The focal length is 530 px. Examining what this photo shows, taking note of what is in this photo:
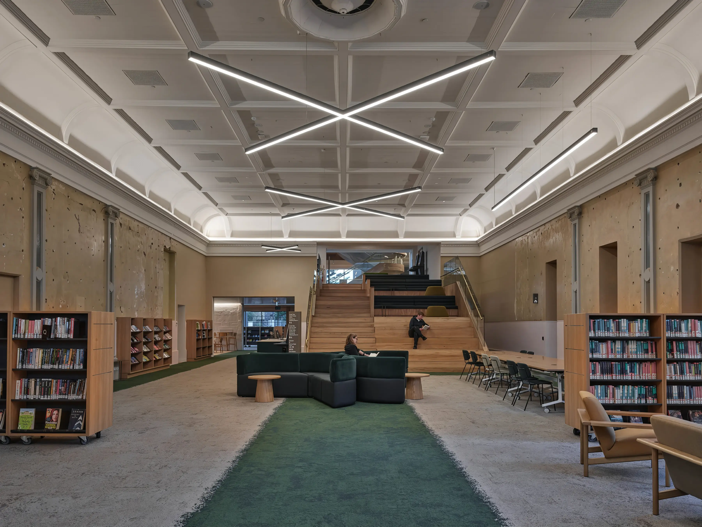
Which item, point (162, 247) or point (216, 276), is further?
point (216, 276)

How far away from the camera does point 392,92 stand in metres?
7.72

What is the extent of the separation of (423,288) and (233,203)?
30.0 ft

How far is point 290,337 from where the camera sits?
16.6m

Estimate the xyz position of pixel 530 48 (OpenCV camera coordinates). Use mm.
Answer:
(2891, -3456, 8492)

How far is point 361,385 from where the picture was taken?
1001 cm

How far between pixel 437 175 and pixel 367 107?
880 centimetres

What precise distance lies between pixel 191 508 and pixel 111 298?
34.3 ft

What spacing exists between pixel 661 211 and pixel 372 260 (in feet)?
75.8

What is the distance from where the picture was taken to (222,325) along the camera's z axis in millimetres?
26938

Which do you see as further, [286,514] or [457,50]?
[457,50]

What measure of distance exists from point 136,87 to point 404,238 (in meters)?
15.5

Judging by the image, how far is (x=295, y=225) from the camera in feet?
79.4

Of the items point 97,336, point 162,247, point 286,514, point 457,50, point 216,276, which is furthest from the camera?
point 216,276

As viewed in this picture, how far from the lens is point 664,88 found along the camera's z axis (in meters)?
9.59

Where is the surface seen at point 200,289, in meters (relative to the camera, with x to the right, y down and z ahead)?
(-6.62, 1.17, 23.27)

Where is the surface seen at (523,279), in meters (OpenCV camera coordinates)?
(5.87, 0.53, 17.94)

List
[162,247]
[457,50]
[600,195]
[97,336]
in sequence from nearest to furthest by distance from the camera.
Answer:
1. [97,336]
2. [457,50]
3. [600,195]
4. [162,247]

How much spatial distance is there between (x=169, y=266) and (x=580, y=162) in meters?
14.3

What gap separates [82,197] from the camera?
12328 mm

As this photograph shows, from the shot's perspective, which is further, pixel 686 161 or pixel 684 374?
pixel 686 161

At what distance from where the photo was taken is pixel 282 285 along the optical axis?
24375 mm

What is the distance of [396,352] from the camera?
40.0 feet
